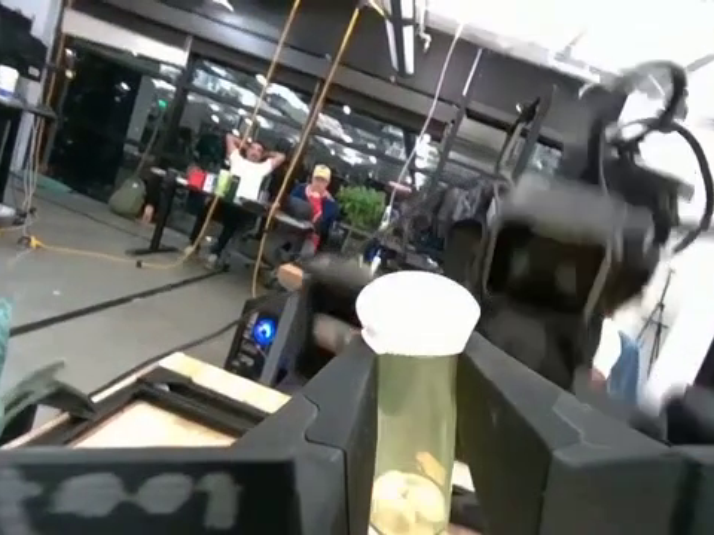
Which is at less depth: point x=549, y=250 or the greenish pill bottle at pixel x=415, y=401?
The greenish pill bottle at pixel x=415, y=401 is in front.

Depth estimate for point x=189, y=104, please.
Its depth is about 5.15 m.

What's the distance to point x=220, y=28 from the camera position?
About 5.05 m from the camera.

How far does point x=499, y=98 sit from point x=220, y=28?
About 2.96 m.

